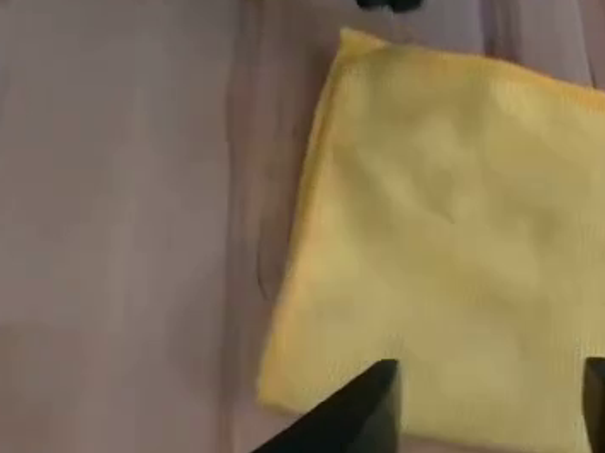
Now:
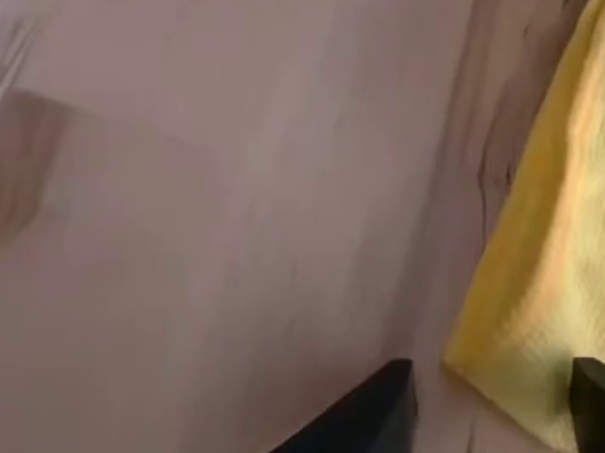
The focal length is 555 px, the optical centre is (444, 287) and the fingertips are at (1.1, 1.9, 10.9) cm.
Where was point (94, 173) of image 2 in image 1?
[10, 362]
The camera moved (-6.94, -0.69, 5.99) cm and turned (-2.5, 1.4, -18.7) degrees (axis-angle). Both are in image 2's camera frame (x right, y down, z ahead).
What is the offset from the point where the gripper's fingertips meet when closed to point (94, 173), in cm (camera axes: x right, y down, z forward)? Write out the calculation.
Same point in image 1: (10, 362)
Lens distortion: small
With the camera's turn undone = (10, 362) rotated by (2.5, -1.4, 18.7) degrees = (-10, 191)
Shift in x = -10 - 94 = -104 px
Pixels from centre = -10 - 444 = -454 px
Depth = (focal length * move right - pixels from centre * move ahead) / shift = (555 * (-6.94) - (-454) * 5.99) / (-104) = (-3851.7 - (-2719.46)) / (-104) = -1132.24 / (-104) = 10.9 cm
Right of the camera = (x - centre x) * depth / focal length = (94 - 444) * 10.9 / 555 = -6.9 cm
Down from the camera = (y - centre y) * depth / focal length = (173 - 287) * 10.9 / 555 = -2.2 cm
Offset = (right, down, depth) - fingertips = (-6.9, -2.2, 10.9) - (1.1, 1.9, 10.9) = (-8.0, -4.1, 0.0) cm
If I closed now, would that point be between the fingertips? no
